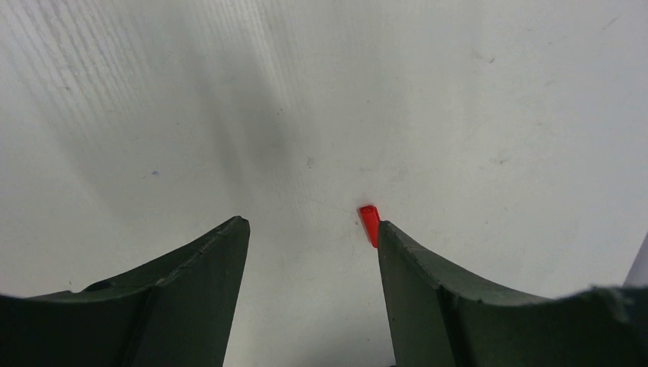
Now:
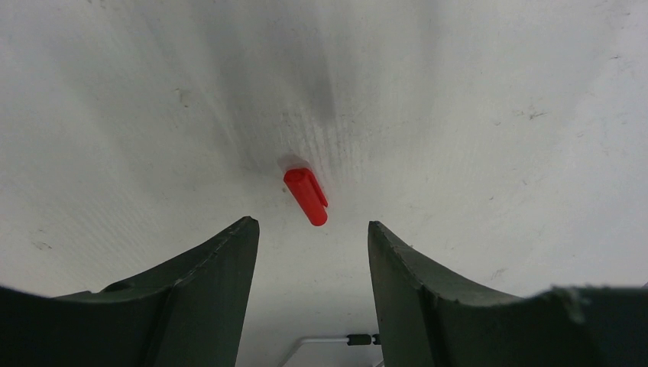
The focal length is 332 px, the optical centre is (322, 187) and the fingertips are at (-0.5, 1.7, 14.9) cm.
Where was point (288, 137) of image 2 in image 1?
[363, 183]
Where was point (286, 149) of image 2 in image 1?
[360, 191]
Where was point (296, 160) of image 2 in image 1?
[367, 200]
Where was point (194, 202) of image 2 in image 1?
[299, 235]
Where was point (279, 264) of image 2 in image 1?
[345, 288]
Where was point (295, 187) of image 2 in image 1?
[365, 217]
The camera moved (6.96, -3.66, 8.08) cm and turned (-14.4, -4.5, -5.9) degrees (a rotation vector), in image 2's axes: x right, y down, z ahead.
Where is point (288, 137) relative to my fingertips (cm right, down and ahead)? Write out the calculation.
In image 1: (363, 183)
Lens distortion: small
Corrected for the turn = (363, 183) rotated by (14.4, 4.5, 5.9) degrees = (396, 103)
Shift in x = 396 - 288 = 108 px
Pixels from centre = 396 - 322 = 74 px
Depth = (focal length * move right - pixels from centre * move ahead) / shift = (332 * 6.96 - 74 * 8.08) / 108 = (2310.72 - 597.92) / 108 = 1712.8 / 108 = 15.9 cm
Right of the camera = (x - centre x) * depth / focal length = (288 - 322) * 15.9 / 332 = -1.6 cm
Down from the camera = (y - centre y) * depth / focal length = (137 - 187) * 15.9 / 332 = -2.4 cm
From the fingertips = (right, down, depth) - fingertips = (-1.6, -2.4, 15.9) - (-0.5, 1.7, 14.9) = (-1.1, -4.1, 1.0) cm
Would the fingertips close on that exact spot? no
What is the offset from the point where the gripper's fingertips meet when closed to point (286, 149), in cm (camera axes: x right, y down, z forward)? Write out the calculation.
In image 1: (360, 191)
Lens distortion: small
Corrected for the turn = (360, 191) rotated by (14.4, 4.5, 5.9) degrees = (392, 111)
Shift in x = 392 - 286 = 106 px
Pixels from centre = 392 - 322 = 70 px
Depth = (focal length * move right - pixels from centre * move ahead) / shift = (332 * 6.96 - 70 * 8.08) / 106 = (2310.72 - 565.6) / 106 = 1745.12 / 106 = 16.5 cm
Right of the camera = (x - centre x) * depth / focal length = (286 - 322) * 16.5 / 332 = -1.8 cm
Down from the camera = (y - centre y) * depth / focal length = (149 - 187) * 16.5 / 332 = -1.9 cm
From the fingertips = (right, down, depth) - fingertips = (-1.8, -1.9, 16.5) - (-0.5, 1.7, 14.9) = (-1.3, -3.6, 1.6) cm
Would the fingertips close on that exact spot? no
